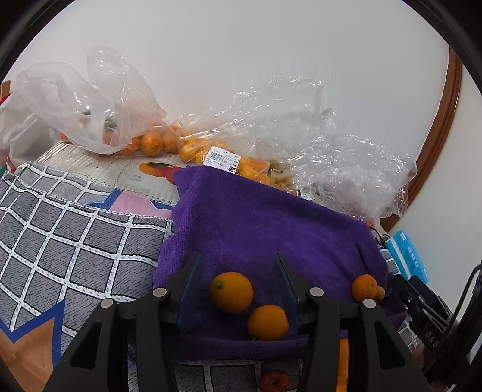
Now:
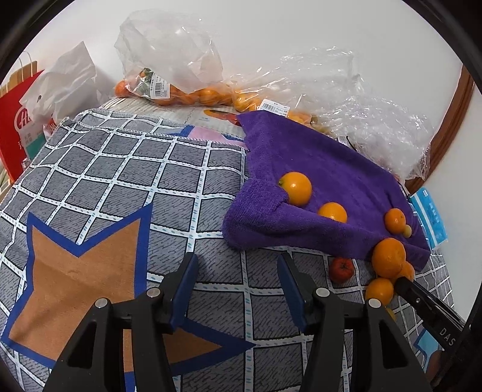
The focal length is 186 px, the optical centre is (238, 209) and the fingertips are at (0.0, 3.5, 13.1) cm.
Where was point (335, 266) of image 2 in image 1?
[264, 381]
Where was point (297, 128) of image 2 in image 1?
[246, 186]
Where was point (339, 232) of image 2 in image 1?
[269, 352]
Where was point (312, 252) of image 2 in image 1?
[239, 363]
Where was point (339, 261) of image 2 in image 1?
[270, 376]
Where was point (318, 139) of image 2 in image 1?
[274, 196]
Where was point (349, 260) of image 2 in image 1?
[285, 374]
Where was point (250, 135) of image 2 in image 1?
[178, 206]
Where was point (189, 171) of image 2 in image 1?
[101, 262]
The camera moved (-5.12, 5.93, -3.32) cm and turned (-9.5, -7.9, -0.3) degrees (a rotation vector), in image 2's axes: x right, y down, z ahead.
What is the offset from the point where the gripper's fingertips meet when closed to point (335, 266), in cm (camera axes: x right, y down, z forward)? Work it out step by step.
Same point in image 1: (264, 381)
Lens distortion: too large to triangulate
Estimated depth: about 13.8 cm
Right of the camera: about 8.3 cm
Down from the camera: about 4.9 cm
Offset = (right, down, depth) - fingertips = (8.3, 4.9, 13.8) - (0.0, 3.5, 13.1) = (8.3, 1.4, 0.7) cm
Between the fingers? no
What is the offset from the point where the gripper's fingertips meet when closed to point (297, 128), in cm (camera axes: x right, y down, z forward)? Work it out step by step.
Same point in image 1: (246, 186)
Lens distortion: too large to triangulate
Estimated depth: about 26.8 cm
Right of the camera: about 9.6 cm
Down from the camera: about -13.0 cm
Offset = (right, down, depth) - fingertips = (9.6, -13.0, 26.8) - (0.0, 3.5, 13.1) = (9.6, -16.5, 13.7) cm
Between the fingers? no
